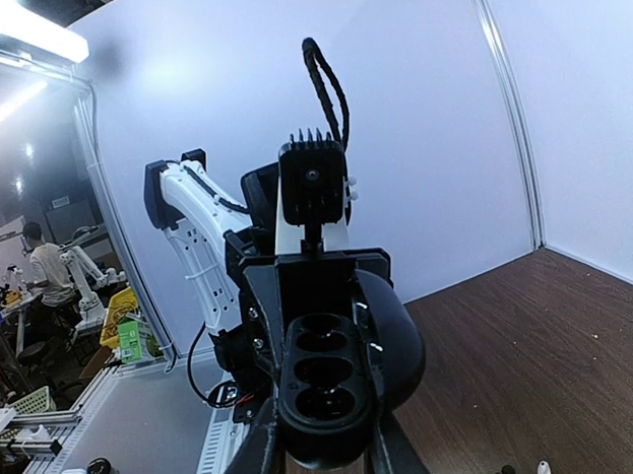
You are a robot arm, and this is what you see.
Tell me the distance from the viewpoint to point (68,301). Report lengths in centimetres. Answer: 267.4 centimeters
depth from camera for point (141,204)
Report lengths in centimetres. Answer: 72.2 centimeters
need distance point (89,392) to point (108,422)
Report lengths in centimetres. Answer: 21.8 centimeters
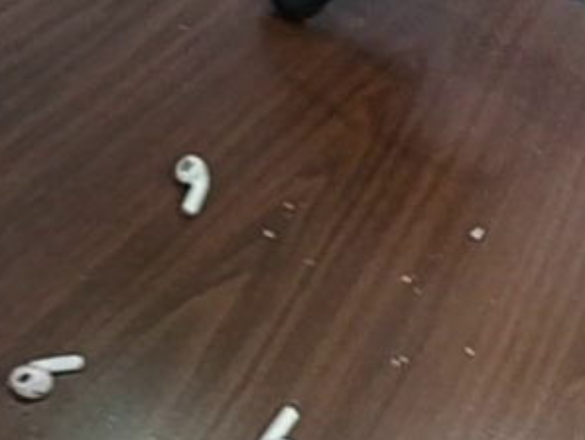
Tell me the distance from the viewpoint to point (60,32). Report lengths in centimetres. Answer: 38.6 centimeters
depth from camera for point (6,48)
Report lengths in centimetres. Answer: 36.8 centimeters
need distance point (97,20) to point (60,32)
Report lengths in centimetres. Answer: 2.7 centimeters
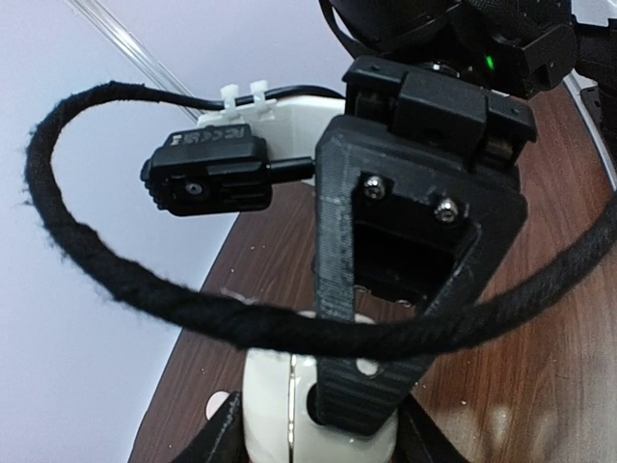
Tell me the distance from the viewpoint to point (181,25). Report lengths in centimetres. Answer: 54.1 centimeters
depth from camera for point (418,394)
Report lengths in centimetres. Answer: 26.1 centimeters
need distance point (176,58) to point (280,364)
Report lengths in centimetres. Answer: 76.8 centimeters
